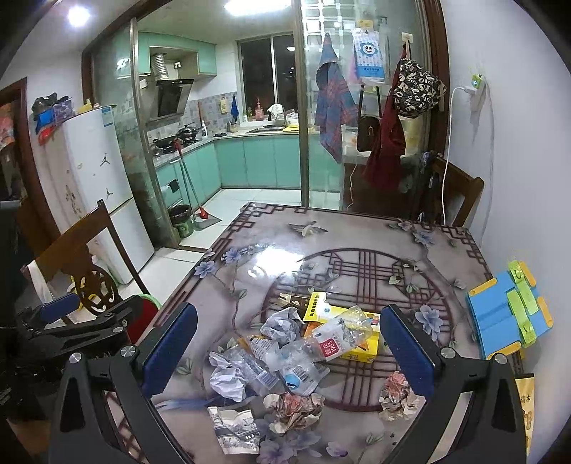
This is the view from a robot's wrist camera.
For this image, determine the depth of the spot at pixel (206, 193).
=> ~270.8 cm
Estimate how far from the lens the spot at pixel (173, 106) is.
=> ~218.1 cm
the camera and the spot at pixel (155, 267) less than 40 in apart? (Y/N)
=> N
